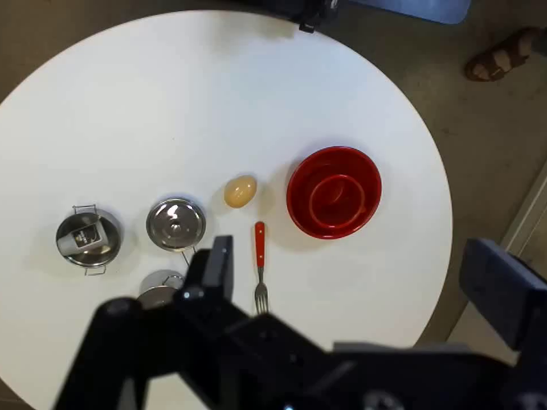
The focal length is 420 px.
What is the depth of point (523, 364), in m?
0.085
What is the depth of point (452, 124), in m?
1.567
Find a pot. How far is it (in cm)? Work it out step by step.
Position in the image: (112, 246)
Endpoints: (61, 223), (118, 252)
Size in pixels = sqrt((118 - 61)^2 + (252 - 223)^2) = 64 px
Real size: about 10.0 cm
Distance = focal length * real size / size in pixels = 420 * 10.0 / 64 = 65.6 cm
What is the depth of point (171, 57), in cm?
63.0
